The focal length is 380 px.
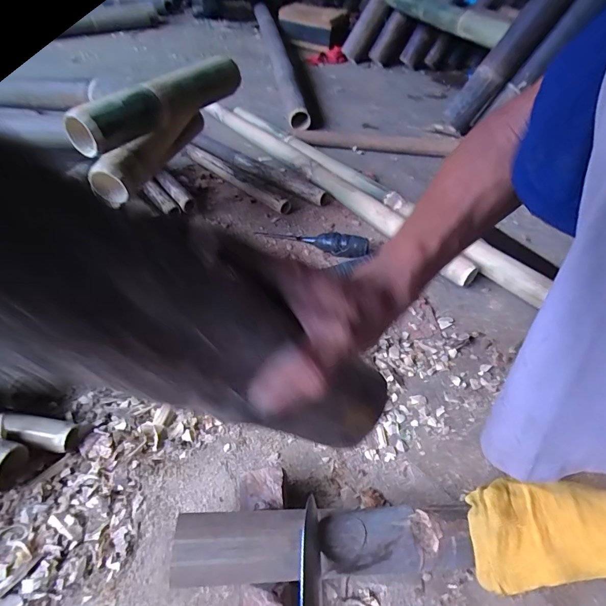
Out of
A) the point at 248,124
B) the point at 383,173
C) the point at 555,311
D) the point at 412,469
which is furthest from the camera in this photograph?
the point at 248,124

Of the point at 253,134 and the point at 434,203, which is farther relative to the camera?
the point at 253,134

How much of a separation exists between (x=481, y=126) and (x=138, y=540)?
1.567 ft

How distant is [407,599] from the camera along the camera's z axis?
1.155ft

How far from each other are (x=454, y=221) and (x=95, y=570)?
422mm

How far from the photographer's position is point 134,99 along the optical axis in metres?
0.45

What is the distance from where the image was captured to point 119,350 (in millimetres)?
130

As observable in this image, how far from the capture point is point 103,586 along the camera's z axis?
0.34 m

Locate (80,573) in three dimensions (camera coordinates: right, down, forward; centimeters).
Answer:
(-19.7, 23.9, 33.9)

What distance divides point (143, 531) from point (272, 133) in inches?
32.17

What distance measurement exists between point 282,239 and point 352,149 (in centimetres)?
37.9

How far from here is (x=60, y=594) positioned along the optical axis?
0.33 metres

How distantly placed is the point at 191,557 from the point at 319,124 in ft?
3.01

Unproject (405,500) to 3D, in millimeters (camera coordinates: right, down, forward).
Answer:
(109, 211, 410)

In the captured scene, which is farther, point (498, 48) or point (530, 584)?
point (498, 48)

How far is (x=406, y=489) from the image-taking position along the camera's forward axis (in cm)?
41.6

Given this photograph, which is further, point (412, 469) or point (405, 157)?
point (405, 157)

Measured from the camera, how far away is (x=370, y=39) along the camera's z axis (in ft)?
3.92

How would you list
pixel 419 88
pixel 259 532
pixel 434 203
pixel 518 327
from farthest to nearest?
pixel 419 88
pixel 518 327
pixel 259 532
pixel 434 203

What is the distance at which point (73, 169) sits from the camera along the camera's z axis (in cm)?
60.5

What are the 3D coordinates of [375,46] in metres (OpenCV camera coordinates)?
(0.218, -0.774, 1.157)

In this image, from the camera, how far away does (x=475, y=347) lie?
0.55m

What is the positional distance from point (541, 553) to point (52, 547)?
1.394 feet
